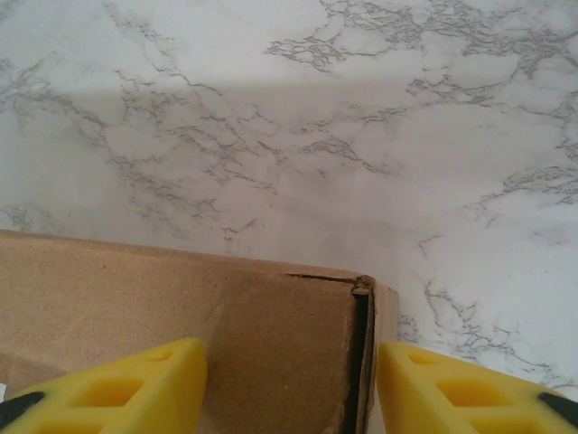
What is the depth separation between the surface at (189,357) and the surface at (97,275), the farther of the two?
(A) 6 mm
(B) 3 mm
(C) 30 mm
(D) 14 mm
C
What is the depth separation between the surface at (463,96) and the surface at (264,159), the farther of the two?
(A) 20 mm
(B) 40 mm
B
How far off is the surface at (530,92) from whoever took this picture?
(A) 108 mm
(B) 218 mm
B
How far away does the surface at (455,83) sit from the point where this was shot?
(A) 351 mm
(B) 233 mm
B
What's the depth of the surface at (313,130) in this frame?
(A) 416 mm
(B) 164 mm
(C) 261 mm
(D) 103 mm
C
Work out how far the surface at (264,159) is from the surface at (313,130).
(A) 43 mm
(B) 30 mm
A
